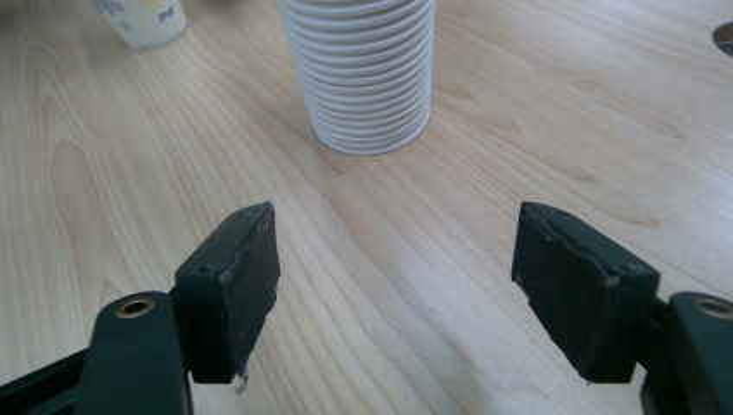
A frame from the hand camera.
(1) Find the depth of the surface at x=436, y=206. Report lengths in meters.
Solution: Its depth is about 0.186 m.
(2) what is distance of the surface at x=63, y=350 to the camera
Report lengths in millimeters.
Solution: Roughly 164 mm from the viewpoint.
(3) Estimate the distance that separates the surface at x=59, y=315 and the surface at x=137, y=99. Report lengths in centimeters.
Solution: 15.6 cm or so.
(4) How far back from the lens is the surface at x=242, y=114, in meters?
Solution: It's 0.240 m away.
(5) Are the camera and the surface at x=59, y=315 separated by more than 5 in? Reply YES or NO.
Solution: YES
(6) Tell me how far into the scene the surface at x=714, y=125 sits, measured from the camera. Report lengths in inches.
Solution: 7.7 in or so.
